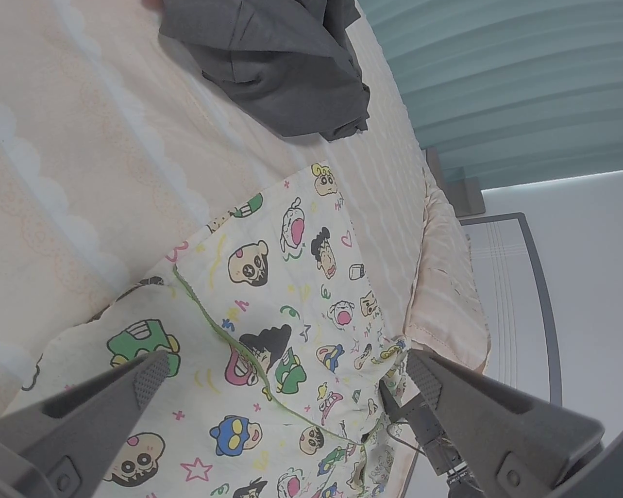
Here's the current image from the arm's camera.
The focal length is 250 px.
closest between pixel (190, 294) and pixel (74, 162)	pixel (74, 162)
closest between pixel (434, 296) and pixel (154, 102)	pixel (154, 102)
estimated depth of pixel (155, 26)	13.6 centimeters
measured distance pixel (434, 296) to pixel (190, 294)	63.3 centimeters
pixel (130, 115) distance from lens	13.1 centimeters
